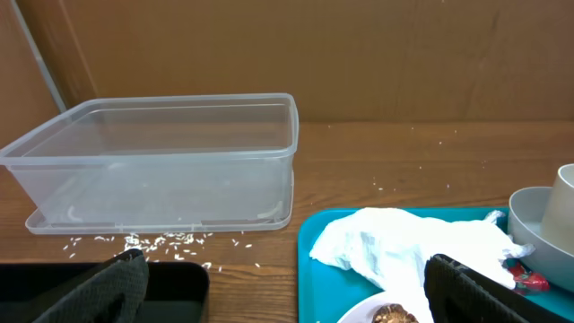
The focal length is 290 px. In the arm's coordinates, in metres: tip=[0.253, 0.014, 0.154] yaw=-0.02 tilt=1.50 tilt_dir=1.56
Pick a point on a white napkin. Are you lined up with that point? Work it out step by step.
White napkin: at (381, 241)
Spot straight below the gripper: below the picture
Offset right in the picture ~ 0.083 m
Offset up in the picture ~ 0.127 m
Picture right, in the arm's axes = (cos(yaw), sin(yaw)) = (cos(-0.02), sin(-0.02)) = (1.000, -0.020)
Picture up, in the arm's axes = (-sin(yaw), cos(yaw)) = (0.020, 1.000)
Move = offset right * picture right + offset up * picture up = 0.083 * (1.000, -0.020) + 0.127 * (0.020, 1.000) = (0.086, 0.125) m
Target = tip + move = (0.253, 0.014) + (0.086, 0.125) = (0.339, 0.139) m
Length of the move = sqrt(0.086**2 + 0.125**2) = 0.152 m
Lined up (within 0.02 m)? 0.152 >= 0.02, so no
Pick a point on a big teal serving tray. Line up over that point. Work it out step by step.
Big teal serving tray: at (334, 288)
Spot straight below the gripper: below the picture
Offset right in the picture ~ 0.041 m
Offset up in the picture ~ 0.108 m
Picture right, in the arm's axes = (cos(yaw), sin(yaw)) = (cos(-0.02), sin(-0.02)) = (1.000, -0.020)
Picture up, in the arm's axes = (-sin(yaw), cos(yaw)) = (0.020, 1.000)
Move = offset right * picture right + offset up * picture up = 0.041 * (1.000, -0.020) + 0.108 * (0.020, 1.000) = (0.043, 0.107) m
Target = tip + move = (0.253, 0.014) + (0.043, 0.107) = (0.296, 0.121) m
Length of the move = sqrt(0.043**2 + 0.107**2) = 0.115 m
Lined up before moving (within 0.02 m)? 0.115 >= 0.02, so no
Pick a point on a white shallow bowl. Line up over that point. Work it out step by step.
White shallow bowl: at (549, 261)
Spot straight below the gripper: below the picture
Offset right in the picture ~ 0.228 m
Offset up in the picture ~ 0.111 m
Picture right, in the arm's axes = (cos(yaw), sin(yaw)) = (cos(-0.02), sin(-0.02)) = (1.000, -0.020)
Picture up, in the arm's axes = (-sin(yaw), cos(yaw)) = (0.020, 1.000)
Move = offset right * picture right + offset up * picture up = 0.228 * (1.000, -0.020) + 0.111 * (0.020, 1.000) = (0.230, 0.106) m
Target = tip + move = (0.253, 0.014) + (0.230, 0.106) = (0.483, 0.120) m
Length of the move = sqrt(0.230**2 + 0.106**2) = 0.253 m
Lined up before moving (within 0.02 m)? 0.253 >= 0.02, so no
